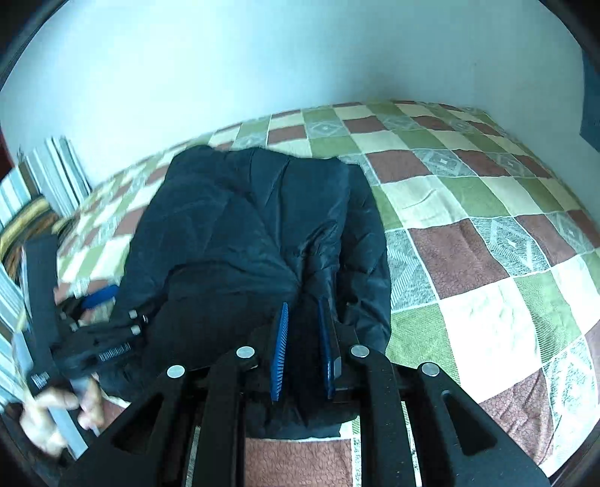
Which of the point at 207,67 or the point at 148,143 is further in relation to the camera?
the point at 148,143

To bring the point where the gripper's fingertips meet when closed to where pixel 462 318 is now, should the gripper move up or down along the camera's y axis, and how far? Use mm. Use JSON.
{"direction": "down", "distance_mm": 31}

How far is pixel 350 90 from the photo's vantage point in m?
0.592

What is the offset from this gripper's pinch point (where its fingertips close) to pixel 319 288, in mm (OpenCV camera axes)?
(13, -9, 34)

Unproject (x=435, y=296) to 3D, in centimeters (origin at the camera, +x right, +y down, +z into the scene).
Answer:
(13.8, 4.8, 20.1)

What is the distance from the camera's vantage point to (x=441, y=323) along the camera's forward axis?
0.596 feet

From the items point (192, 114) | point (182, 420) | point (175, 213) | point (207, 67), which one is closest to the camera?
point (182, 420)

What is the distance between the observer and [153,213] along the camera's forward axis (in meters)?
0.210

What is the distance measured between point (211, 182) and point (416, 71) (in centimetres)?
75.9

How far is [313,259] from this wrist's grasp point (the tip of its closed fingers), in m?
0.058

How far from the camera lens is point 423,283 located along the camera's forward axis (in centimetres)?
21.6

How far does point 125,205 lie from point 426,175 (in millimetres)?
706

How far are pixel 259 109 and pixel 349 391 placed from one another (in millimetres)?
794

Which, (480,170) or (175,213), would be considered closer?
(175,213)

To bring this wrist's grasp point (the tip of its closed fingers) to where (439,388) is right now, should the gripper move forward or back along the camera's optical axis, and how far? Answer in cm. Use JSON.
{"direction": "back", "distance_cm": 7.7}

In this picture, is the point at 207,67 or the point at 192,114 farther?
the point at 192,114

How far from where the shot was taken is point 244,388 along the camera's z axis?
0.204 ft

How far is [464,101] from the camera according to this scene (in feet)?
1.766

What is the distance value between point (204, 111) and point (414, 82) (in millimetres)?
725

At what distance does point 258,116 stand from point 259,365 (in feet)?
2.568

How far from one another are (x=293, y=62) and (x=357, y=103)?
9.71 inches

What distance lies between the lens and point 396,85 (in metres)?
0.557

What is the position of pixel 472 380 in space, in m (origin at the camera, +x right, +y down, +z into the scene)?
(0.154, 0.117, 0.136)

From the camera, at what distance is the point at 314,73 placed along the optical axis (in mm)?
560

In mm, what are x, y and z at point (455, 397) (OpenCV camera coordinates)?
(48, 46, 47)

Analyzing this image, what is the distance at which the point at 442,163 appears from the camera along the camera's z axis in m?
0.355

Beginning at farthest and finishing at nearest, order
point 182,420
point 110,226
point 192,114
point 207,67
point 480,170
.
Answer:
1. point 192,114
2. point 207,67
3. point 110,226
4. point 480,170
5. point 182,420
